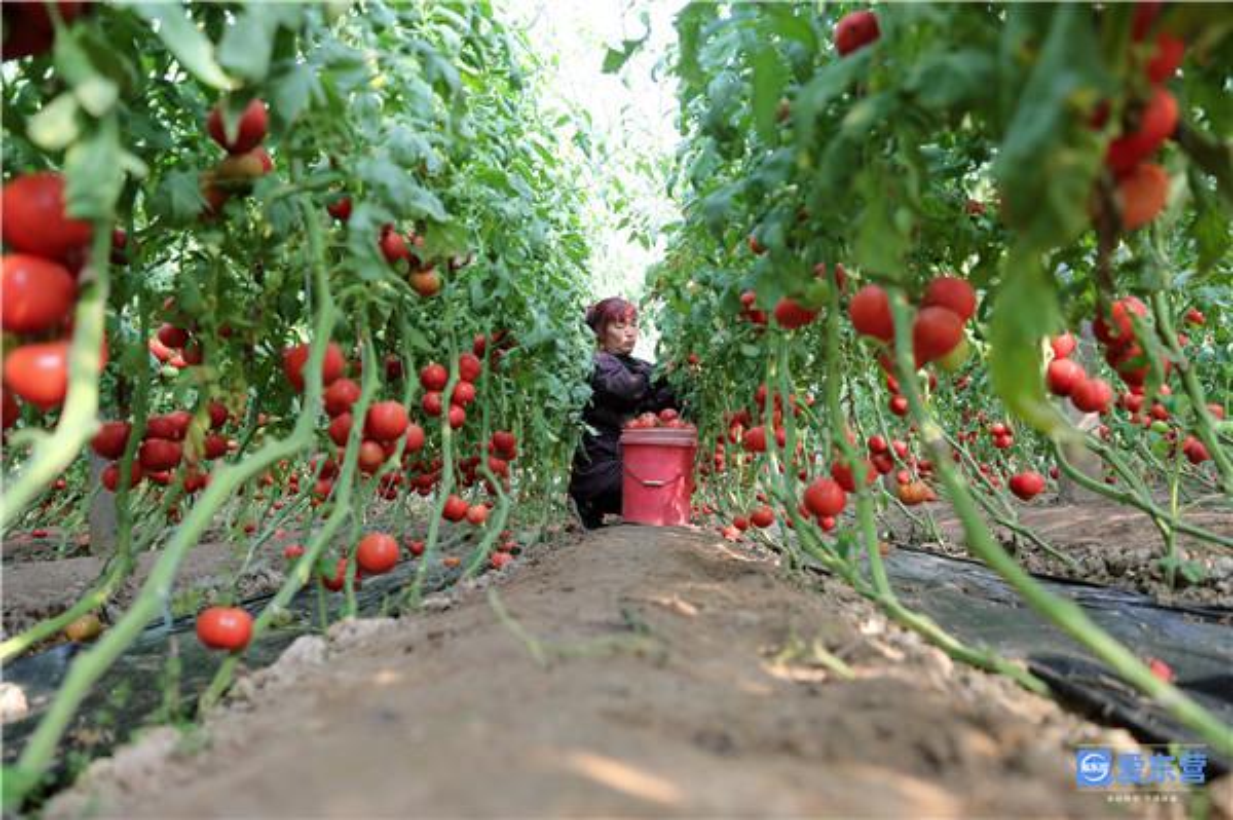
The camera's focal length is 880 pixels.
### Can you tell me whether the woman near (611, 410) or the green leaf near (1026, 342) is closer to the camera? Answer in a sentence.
For the woman near (611, 410) versus the green leaf near (1026, 342), closer to the camera is the green leaf.

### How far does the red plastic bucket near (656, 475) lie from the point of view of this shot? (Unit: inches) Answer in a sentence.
Along the camera's viewing axis, the red plastic bucket near (656, 475) is 114.7in out.

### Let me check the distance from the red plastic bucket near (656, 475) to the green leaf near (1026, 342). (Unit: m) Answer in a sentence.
The distance from the red plastic bucket near (656, 475) to the green leaf near (1026, 342) is 2.184m.

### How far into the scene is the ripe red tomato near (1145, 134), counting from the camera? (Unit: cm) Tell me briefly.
The ripe red tomato near (1145, 134) sits 72.0cm from the camera.

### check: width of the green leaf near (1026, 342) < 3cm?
nope

